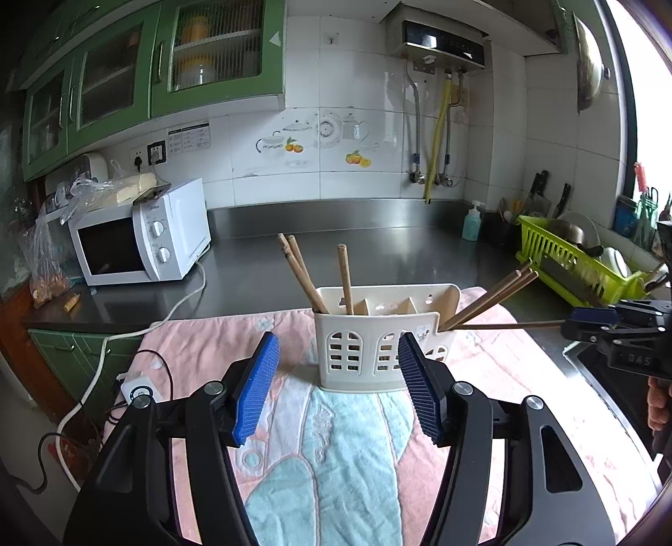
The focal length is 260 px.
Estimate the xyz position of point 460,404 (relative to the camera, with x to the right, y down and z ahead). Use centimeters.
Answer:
(4.0, 4.3, 6.9)

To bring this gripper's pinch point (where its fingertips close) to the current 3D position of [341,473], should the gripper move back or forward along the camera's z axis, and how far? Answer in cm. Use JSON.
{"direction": "forward", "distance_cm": 10.6}

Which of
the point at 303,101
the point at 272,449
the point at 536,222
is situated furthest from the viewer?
the point at 303,101

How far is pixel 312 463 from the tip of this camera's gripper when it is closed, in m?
0.232

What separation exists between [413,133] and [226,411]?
108.5cm

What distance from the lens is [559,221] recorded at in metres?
0.588

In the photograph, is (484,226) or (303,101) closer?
(303,101)

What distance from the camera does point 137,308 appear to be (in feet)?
1.711

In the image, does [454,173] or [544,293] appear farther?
[454,173]

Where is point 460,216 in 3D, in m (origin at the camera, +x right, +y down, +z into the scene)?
(0.561, -0.253, 1.085)

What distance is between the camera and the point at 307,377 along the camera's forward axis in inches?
14.74

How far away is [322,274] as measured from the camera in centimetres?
69.7

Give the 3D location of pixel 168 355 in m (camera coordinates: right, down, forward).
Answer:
(-0.314, 0.154, 0.384)

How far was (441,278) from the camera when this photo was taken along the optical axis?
680 mm

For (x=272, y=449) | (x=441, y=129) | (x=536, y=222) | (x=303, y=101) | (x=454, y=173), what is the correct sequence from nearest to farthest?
(x=272, y=449), (x=536, y=222), (x=303, y=101), (x=441, y=129), (x=454, y=173)

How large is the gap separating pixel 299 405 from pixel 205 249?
0.714 metres

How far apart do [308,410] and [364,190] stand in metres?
0.859

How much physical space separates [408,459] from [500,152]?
1093 mm

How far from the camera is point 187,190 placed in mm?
661

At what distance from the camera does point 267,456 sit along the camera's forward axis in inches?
9.92

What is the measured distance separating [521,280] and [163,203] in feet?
2.397

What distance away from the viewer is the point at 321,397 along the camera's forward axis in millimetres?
342

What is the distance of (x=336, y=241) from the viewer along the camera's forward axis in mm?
913

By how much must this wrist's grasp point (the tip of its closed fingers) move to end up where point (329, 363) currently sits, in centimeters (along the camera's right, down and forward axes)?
(-1.2, 8.7, 19.7)

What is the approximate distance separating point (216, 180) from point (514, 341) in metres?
1.043

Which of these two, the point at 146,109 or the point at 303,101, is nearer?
the point at 146,109

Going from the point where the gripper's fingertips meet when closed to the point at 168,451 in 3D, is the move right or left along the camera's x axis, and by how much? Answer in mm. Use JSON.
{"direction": "left", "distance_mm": 55}
